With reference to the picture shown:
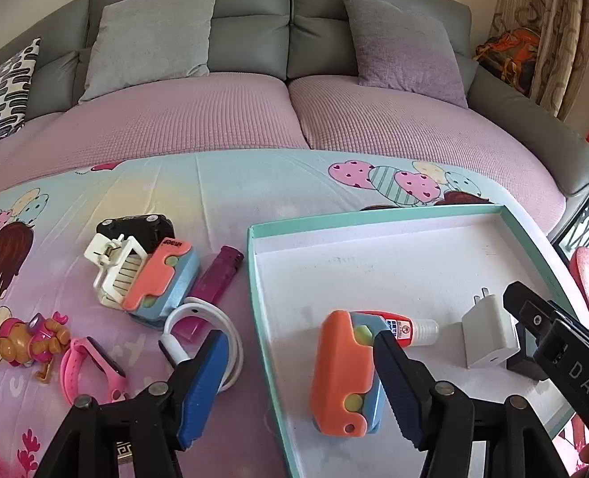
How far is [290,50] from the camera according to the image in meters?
0.744

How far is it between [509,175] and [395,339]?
59.3 cm

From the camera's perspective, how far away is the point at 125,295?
0.166 meters

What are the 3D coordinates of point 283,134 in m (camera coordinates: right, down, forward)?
(-0.017, -0.169, 0.420)

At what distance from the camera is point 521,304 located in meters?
0.111

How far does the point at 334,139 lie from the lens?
43.1 cm

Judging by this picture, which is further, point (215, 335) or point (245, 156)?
point (245, 156)

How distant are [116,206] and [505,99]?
1173 mm

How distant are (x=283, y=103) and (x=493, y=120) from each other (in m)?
0.763

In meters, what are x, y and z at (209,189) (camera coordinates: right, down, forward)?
(-0.087, -0.053, 0.271)

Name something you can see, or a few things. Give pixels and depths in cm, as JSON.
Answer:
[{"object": "teal-rimmed tray", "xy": [371, 222], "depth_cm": 22.2}, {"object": "white clip", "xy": [115, 277], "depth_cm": 16.8}, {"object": "red glue bottle", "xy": [407, 328], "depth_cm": 15.6}, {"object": "white wristband", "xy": [200, 322], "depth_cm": 16.9}, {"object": "orange-and-blue toy car", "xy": [343, 382], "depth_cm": 12.4}, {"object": "cartoon-print cloth", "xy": [193, 190], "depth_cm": 26.7}]

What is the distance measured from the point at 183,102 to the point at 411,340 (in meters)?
0.544

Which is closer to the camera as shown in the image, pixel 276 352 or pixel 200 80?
pixel 276 352

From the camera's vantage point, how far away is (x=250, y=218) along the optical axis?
0.244m

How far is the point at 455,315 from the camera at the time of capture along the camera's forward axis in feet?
0.607

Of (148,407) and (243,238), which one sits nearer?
(148,407)

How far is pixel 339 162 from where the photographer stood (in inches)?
12.77

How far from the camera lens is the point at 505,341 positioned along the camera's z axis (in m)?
0.127
